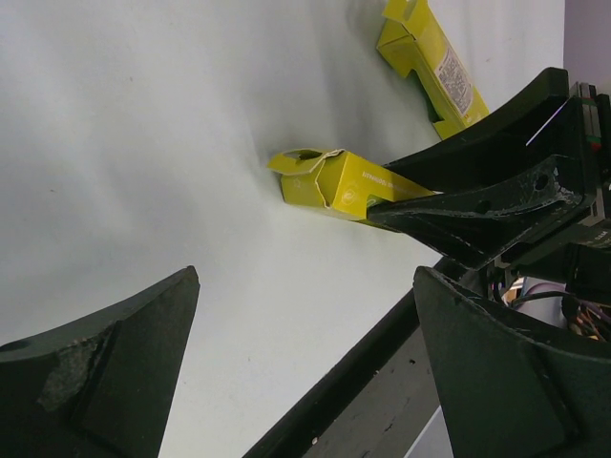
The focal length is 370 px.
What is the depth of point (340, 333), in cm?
27.9
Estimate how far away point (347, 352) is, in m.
0.293
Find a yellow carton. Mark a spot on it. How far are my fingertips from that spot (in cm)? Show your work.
Where the fingertips would meet: pixel (304, 276), depth ≈ 14.9 cm
Yellow carton: pixel (338, 183), depth ≈ 19.7 cm
Forward = object depth - fingertip depth = 19.7 - 14.9 = 4.8 cm
Right of the fingertips ≈ 1.7 cm
Down from the fingertips ≈ -4.3 cm
Straight-line distance = √(forward² + right² + down²) = √(4.8² + 1.7² + (-4.3)²) = 6.7 cm
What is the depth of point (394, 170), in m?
0.253
